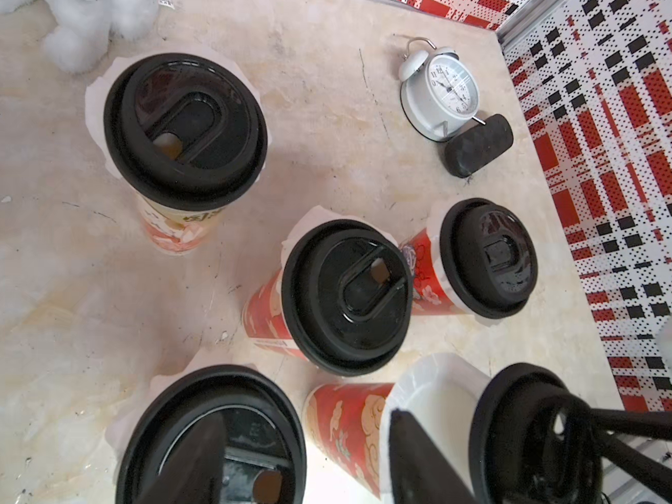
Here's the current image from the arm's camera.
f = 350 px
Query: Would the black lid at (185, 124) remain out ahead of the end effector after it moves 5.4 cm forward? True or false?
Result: True.
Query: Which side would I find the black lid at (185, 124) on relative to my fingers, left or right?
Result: left
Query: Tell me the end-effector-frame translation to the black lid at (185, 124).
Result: Left by 6.5 cm, up by 5.3 cm and forward by 13.1 cm.
